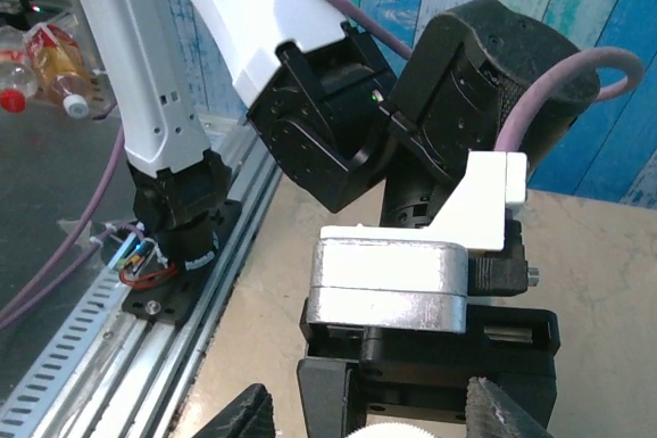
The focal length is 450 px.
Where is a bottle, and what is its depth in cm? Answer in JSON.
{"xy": [53, 51], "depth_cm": 69.9}
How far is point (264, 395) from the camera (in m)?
0.088
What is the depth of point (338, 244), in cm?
11.7
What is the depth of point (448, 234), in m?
0.123
